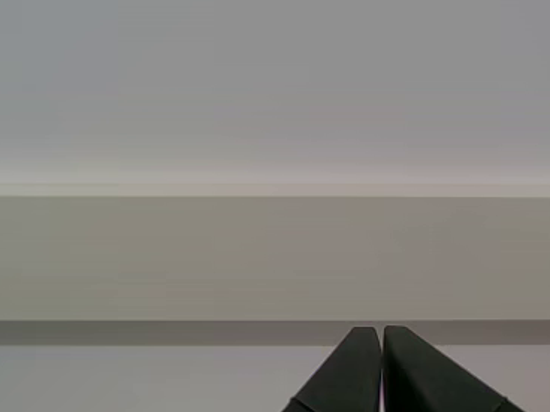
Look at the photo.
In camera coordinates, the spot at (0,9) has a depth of 46.0 centimeters.
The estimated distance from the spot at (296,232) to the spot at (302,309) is 7.1 centimeters.
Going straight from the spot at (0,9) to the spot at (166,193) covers 18.1 centimeters.
